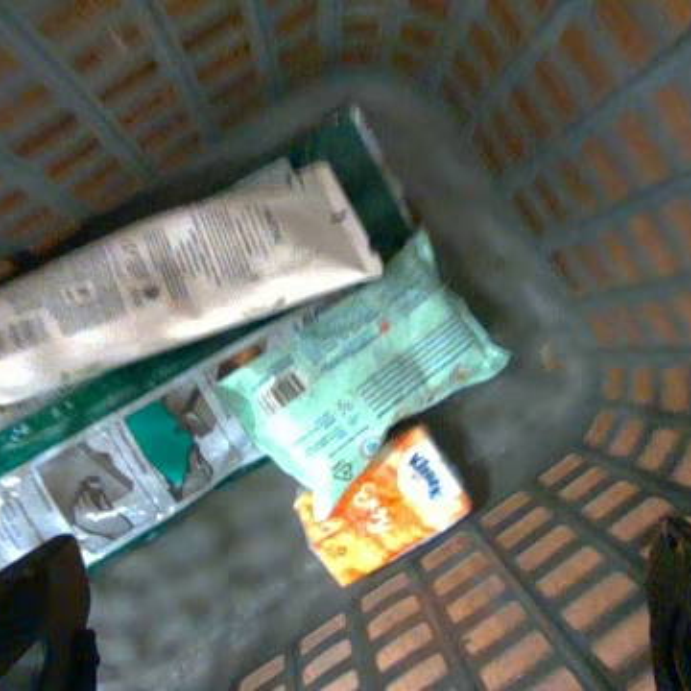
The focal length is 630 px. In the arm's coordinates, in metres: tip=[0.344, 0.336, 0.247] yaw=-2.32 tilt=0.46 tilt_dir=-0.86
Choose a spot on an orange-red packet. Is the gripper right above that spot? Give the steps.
Orange-red packet: pixel (404, 501)
Spot straight below the gripper: (328, 422)
Offset right in the image ≈ 0.037 m
Offset up in the image ≈ -0.042 m
Image right, in the arm's axes = (cos(yaw), sin(yaw)) = (cos(-2.32), sin(-2.32)) = (-0.681, -0.732)
Image up, in the arm's axes = (-sin(yaw), cos(yaw)) = (0.732, -0.681)
Move = offset right × image right + offset up × image up = 0.037 × (-0.681, -0.732) + (-0.042) × (0.732, -0.681) = (-0.056, 0.002) m
Goal = tip + move = (0.344, 0.336) + (-0.056, 0.002) = (0.288, 0.338) m
Distance to move = √((-0.056)² + 0.002²) = 0.056 m
Lined up (within 0.02 m)? 0.056 ≥ 0.02, so no
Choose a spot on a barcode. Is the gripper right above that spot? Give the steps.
Barcode: pixel (285, 390)
Spot straight below the gripper: (328, 422)
Offset right in the image ≈ -0.020 m
Offset up in the image ≈ 0.014 m
Image right, in the arm's axes = (cos(yaw), sin(yaw)) = (cos(-2.32), sin(-2.32)) = (-0.681, -0.732)
Image up, in the arm's axes = (-sin(yaw), cos(yaw)) = (0.732, -0.681)
Move = offset right × image right + offset up × image up = -0.020 × (-0.681, -0.732) + 0.014 × (0.732, -0.681) = (0.024, 0.005) m
Goal = tip + move = (0.344, 0.336) + (0.024, 0.005) = (0.368, 0.341) m
Distance to move = √(0.024² + 0.005²) = 0.025 m
Lined up (within 0.02 m)? 0.025 ≥ 0.02, so no
